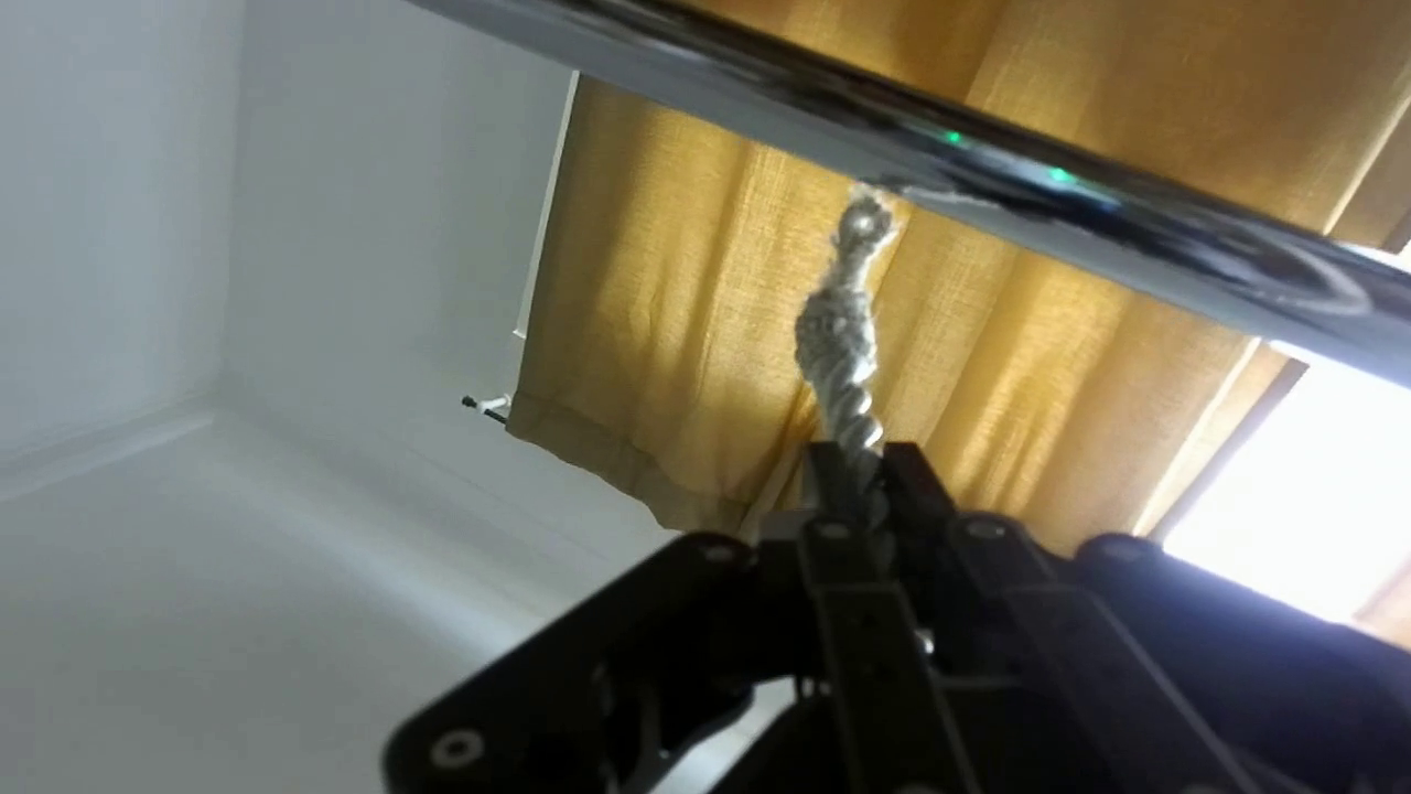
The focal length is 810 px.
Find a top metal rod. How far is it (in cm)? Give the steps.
Pixel: (1103, 186)
Edge pixels: (906, 199), (942, 100)
Apparent size = √((942 - 906)² + (199 - 100)²) = 105 px
Real size ≈ 2.4 cm
Depth = focal length × real size / apparent size = 810 × 2.4 / 105 = 18.5 cm
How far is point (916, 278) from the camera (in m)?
0.929
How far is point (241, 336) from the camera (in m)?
1.685
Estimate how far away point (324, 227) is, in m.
1.523
